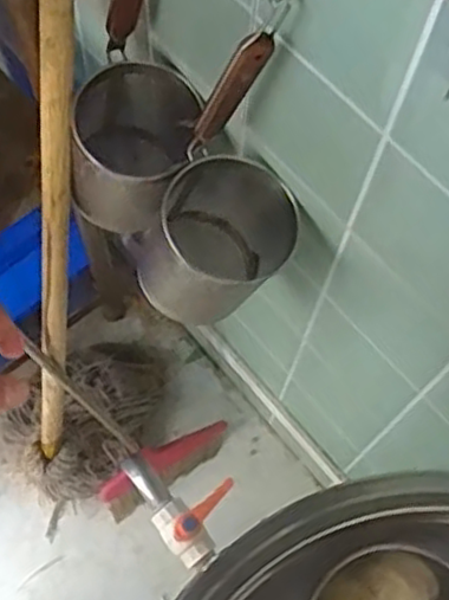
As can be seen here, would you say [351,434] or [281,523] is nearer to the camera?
[281,523]

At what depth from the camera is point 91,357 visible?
4.571ft

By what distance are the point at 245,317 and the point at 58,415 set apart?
324 millimetres

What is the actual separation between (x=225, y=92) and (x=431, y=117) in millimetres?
172

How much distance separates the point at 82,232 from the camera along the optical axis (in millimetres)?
1238

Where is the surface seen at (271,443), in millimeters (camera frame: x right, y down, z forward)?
(81, 250, 1374)

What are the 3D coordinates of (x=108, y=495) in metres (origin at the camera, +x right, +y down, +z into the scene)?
(-0.193, 0.323, 1.288)

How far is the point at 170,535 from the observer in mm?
978

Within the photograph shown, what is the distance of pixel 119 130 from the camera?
92.5 centimetres

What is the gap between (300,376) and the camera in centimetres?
117.8

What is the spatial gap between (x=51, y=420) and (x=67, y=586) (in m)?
0.298

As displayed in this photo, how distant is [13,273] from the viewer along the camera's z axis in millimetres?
1139

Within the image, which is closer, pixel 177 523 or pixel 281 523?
pixel 281 523

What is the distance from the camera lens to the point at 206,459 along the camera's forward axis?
4.467 ft

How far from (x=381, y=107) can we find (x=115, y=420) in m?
0.856

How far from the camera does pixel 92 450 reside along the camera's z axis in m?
1.278

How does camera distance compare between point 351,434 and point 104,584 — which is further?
point 104,584

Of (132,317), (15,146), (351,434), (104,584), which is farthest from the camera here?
(132,317)

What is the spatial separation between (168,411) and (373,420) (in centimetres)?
35.9

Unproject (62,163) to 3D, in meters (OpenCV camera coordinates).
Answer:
(-0.172, -0.143, 0.818)

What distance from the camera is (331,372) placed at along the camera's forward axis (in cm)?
115.2

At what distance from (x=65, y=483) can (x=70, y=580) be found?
6.33 inches

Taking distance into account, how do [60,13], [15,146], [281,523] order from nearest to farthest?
[281,523], [60,13], [15,146]
